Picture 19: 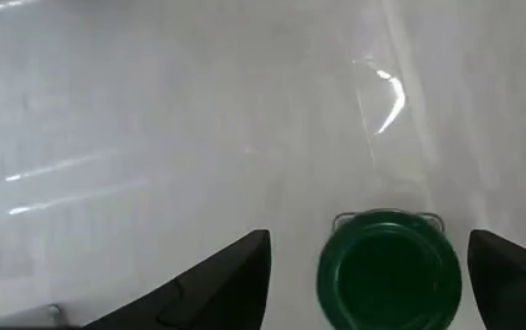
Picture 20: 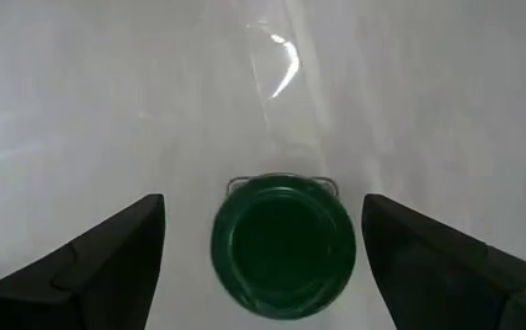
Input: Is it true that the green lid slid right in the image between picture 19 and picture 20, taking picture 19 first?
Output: no
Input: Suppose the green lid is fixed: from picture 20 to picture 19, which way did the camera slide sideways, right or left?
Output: left
